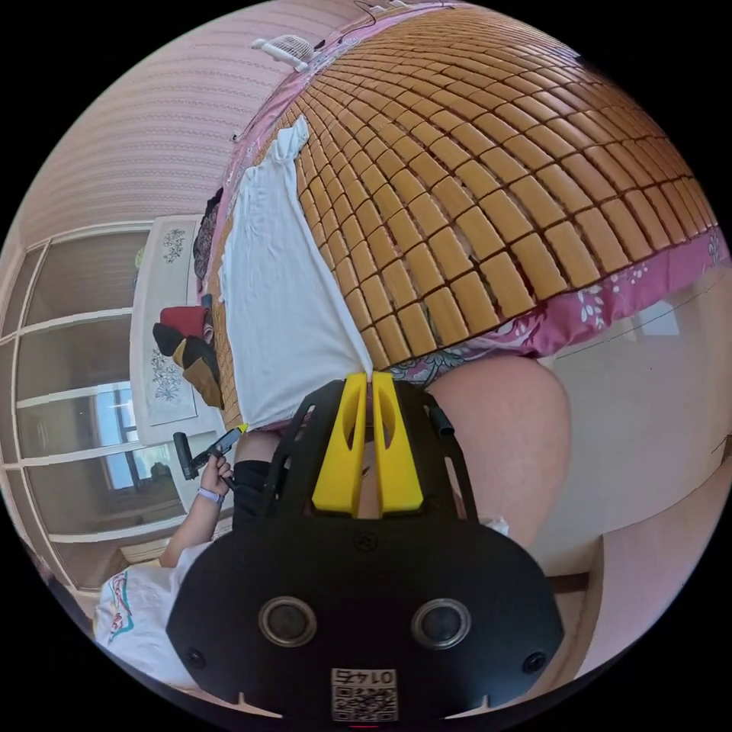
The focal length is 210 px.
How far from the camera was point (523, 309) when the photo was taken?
3.97 inches

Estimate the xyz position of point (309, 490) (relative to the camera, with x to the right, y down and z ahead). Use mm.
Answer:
(-18, 38, 61)

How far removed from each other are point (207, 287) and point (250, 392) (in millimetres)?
925

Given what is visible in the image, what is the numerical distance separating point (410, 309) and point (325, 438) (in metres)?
0.114

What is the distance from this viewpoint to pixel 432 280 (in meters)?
0.137

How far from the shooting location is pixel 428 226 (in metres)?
0.132

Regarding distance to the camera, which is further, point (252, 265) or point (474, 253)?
point (252, 265)

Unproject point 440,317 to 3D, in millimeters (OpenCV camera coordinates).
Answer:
(51, -37, 138)

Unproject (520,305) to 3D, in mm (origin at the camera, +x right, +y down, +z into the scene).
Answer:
(90, -38, 102)

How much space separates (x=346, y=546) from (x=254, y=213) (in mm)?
596

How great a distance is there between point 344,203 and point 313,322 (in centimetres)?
13.7

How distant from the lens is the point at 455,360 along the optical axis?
164mm

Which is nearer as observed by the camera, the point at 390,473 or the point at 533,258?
the point at 390,473

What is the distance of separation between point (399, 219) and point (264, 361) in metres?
0.315

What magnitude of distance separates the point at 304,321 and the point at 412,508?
0.238m

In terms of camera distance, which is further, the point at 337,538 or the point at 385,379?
the point at 385,379

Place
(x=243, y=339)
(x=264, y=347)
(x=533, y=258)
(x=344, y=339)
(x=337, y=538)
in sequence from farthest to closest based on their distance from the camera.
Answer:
(x=243, y=339)
(x=264, y=347)
(x=344, y=339)
(x=533, y=258)
(x=337, y=538)

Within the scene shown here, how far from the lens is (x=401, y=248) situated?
5.90 inches

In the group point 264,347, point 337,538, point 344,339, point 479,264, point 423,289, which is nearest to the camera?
point 337,538

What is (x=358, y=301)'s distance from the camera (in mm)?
185

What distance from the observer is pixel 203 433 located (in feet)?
3.507

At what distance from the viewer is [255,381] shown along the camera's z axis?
40.0 cm

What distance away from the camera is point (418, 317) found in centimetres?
15.0
